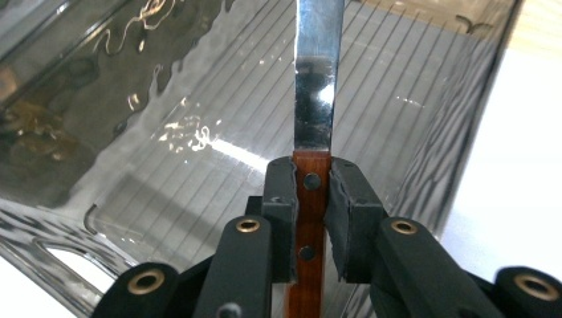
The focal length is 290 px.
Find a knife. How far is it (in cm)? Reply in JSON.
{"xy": [318, 12], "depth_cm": 8.4}
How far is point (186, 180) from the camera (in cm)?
17.3
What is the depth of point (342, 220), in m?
0.080
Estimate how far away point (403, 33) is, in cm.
20.8
